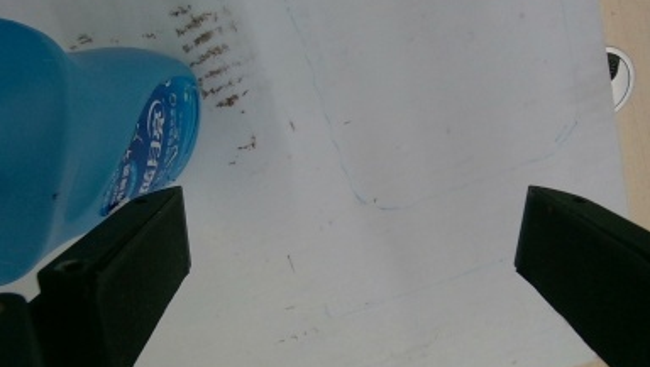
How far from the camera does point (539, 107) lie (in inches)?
10.68

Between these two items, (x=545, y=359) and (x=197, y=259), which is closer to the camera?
(x=197, y=259)

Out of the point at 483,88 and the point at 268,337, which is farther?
the point at 268,337

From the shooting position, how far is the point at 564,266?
0.273 feet

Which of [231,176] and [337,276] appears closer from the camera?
[231,176]

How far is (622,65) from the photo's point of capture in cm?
27.0

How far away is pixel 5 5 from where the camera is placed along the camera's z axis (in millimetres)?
236

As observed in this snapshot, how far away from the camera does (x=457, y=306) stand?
0.307 meters

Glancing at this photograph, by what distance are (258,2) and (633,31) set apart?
265 mm

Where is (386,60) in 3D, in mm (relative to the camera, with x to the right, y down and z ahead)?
(43, -87, 258)

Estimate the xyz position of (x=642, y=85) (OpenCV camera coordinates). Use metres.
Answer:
(0.234, -0.073, 0.274)

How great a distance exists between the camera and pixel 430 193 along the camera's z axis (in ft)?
0.928

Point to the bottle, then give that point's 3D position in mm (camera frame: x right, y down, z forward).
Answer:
(43, 147), at (-85, -11, 109)

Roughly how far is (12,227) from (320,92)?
7.62 inches

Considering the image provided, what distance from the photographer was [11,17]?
23.8cm

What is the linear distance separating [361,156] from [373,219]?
50mm

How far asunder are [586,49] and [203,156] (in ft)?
0.935

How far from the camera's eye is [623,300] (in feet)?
0.226
